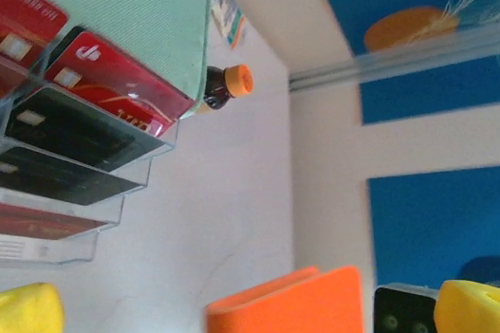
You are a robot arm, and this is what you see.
After a 40 centimeters push forward along its pointing axis, is the end effector still shy of the small brown bottle at (229, 83)? Nope
Based on this wrist cam shot, is the small brown bottle at (229, 83) left of where the TCP is now? Yep
